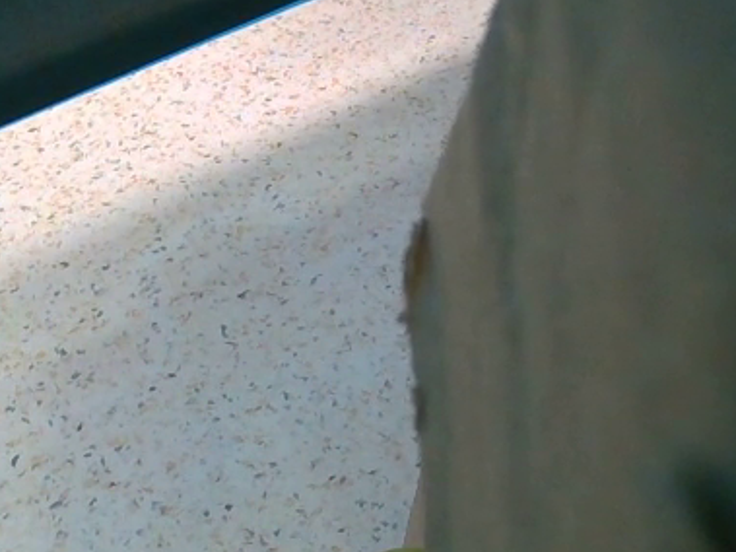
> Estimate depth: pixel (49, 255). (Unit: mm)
Roughly 336 millimeters.
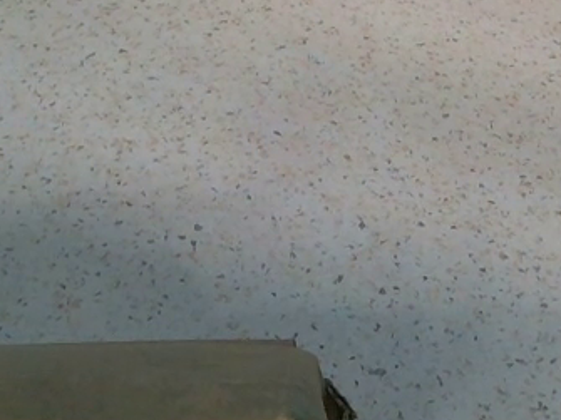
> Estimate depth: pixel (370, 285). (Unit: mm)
Roughly 295 millimeters.
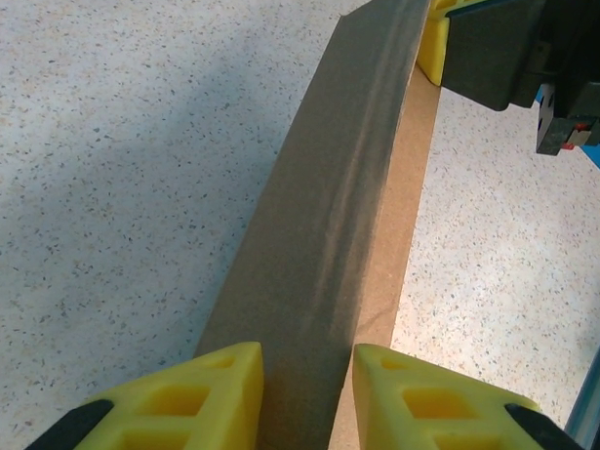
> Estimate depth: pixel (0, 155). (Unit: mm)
Roughly 261 millimeters.
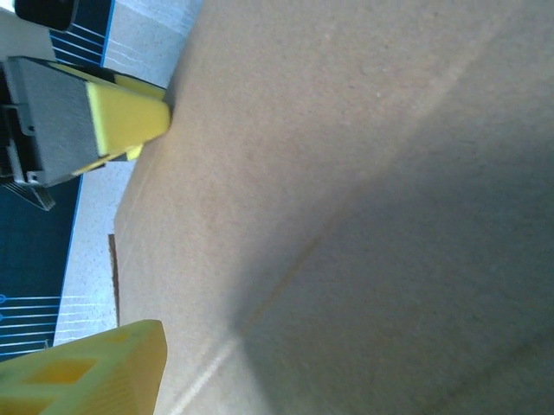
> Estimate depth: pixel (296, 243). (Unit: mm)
Roughly 91 millimeters.
